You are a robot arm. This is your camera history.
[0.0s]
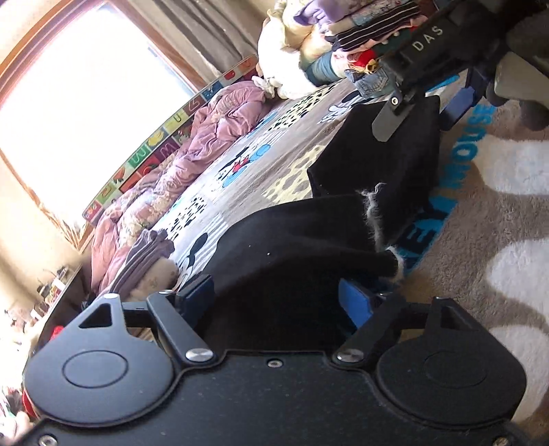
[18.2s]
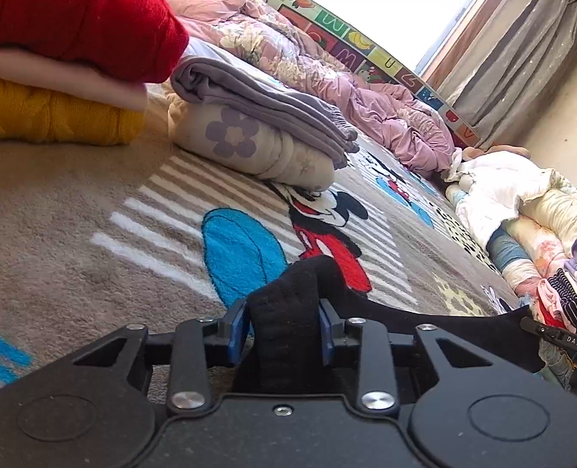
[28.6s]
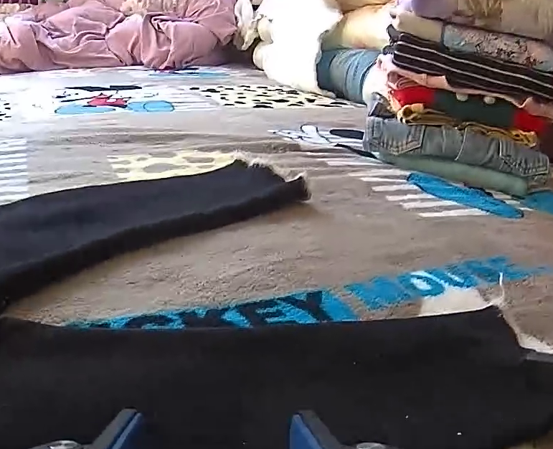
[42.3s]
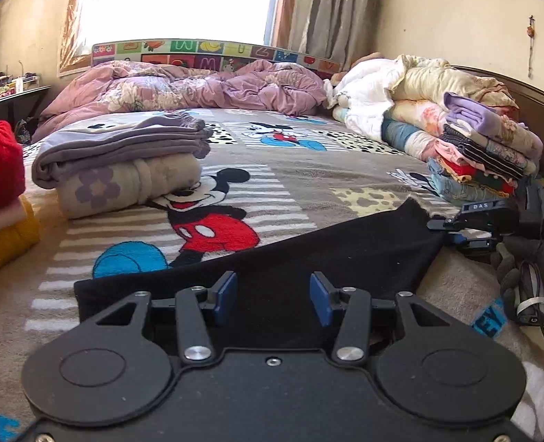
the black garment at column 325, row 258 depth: 9.8 inches
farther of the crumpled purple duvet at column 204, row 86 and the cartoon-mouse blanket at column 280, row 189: The crumpled purple duvet
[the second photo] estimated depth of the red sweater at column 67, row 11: 5.0 inches
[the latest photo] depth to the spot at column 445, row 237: 12.5 inches
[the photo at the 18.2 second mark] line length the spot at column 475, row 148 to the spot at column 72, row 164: 74.3 inches
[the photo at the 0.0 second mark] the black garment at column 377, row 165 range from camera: 9.1 inches
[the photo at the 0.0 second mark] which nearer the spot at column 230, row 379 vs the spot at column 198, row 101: The spot at column 230, row 379
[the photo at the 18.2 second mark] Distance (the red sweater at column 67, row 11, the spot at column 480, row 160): 64.2 inches
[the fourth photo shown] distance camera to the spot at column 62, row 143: 8.4 inches
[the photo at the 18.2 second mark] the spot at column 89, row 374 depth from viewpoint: 2.5 inches
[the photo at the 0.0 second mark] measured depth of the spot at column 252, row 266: 6.6 inches
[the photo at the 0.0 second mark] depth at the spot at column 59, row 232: 57.0 inches
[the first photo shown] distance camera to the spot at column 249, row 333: 6.3 inches
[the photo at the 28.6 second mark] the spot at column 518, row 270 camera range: 14.9 inches
